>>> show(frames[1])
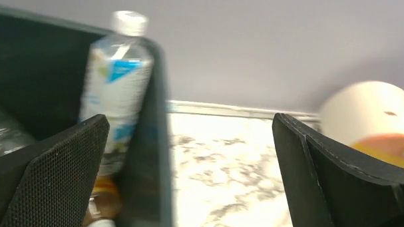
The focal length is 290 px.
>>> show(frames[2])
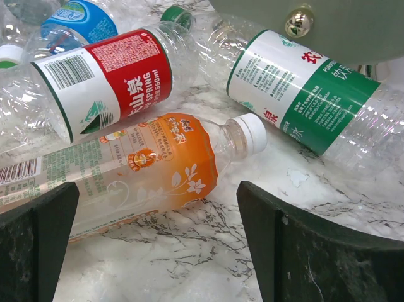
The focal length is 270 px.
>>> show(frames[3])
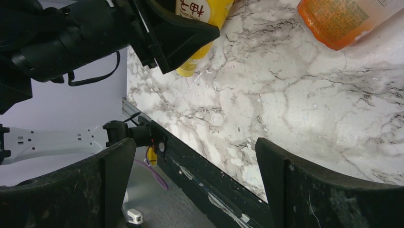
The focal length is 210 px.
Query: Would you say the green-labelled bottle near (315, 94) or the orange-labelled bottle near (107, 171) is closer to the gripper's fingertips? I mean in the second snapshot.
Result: The orange-labelled bottle
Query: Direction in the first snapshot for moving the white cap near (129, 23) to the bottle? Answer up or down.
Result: Down
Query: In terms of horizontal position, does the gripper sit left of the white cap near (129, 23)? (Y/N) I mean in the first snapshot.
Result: N
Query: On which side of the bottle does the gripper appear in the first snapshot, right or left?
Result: Right
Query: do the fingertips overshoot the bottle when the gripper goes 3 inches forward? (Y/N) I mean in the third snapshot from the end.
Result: N
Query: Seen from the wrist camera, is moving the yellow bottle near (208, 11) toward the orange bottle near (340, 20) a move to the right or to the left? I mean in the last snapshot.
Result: Right
